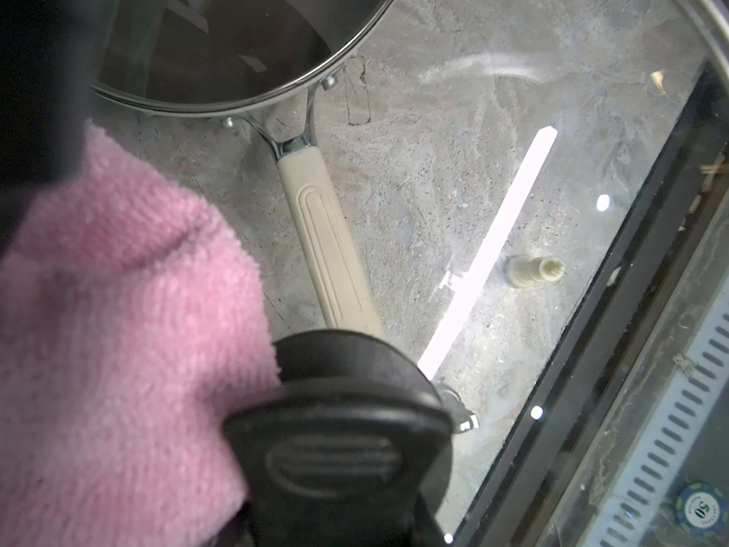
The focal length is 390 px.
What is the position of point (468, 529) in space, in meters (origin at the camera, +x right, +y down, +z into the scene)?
(0.085, 0.200, 0.336)

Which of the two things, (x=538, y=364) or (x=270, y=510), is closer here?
(x=270, y=510)

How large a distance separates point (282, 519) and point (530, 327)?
0.31 m

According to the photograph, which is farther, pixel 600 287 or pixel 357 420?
pixel 600 287

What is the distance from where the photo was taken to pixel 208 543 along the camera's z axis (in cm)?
6.6

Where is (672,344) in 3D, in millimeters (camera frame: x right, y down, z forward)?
(247, 54, 341)

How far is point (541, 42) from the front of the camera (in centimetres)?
33.9

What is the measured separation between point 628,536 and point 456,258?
0.25 m

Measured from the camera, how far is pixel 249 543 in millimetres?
72

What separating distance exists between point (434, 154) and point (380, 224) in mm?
71

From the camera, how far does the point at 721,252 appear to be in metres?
0.34

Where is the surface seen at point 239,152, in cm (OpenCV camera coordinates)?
(-10.8, -9.6, 32.8)

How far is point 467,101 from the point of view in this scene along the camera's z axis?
0.34m

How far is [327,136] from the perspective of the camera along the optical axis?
33.1 cm

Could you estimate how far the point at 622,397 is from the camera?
340mm

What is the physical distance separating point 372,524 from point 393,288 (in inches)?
10.30

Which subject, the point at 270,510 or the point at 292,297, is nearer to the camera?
the point at 270,510

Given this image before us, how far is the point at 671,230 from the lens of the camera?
1.125 feet

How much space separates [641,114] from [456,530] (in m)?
0.35

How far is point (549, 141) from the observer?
0.34m
